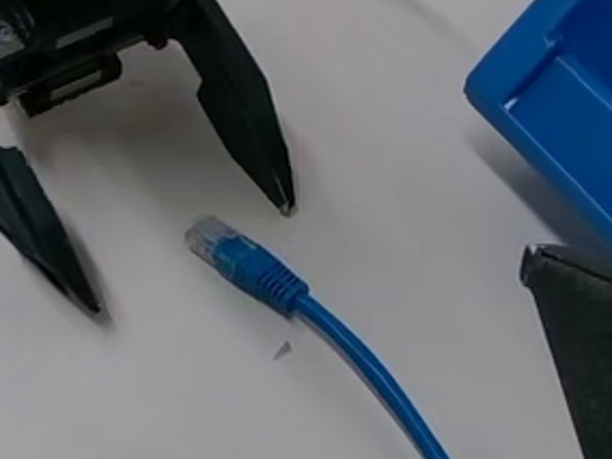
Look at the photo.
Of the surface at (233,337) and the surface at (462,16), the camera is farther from the surface at (462,16).
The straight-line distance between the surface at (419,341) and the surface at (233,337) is 52 mm.
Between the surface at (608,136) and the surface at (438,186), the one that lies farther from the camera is the surface at (438,186).
